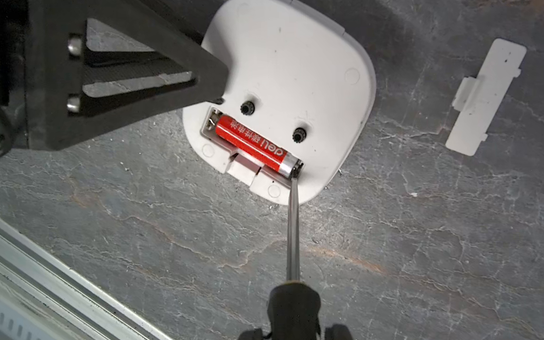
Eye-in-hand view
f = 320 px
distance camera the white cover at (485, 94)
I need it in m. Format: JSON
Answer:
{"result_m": 0.169}
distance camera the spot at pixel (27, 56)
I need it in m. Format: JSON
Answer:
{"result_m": 0.115}
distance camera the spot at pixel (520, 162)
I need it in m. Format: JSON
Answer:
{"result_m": 0.175}
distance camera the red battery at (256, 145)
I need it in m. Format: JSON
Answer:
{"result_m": 0.180}
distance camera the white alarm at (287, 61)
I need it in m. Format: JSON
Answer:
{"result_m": 0.158}
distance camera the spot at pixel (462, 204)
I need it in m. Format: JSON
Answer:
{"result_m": 0.190}
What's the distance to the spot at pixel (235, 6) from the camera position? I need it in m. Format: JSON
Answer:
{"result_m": 0.158}
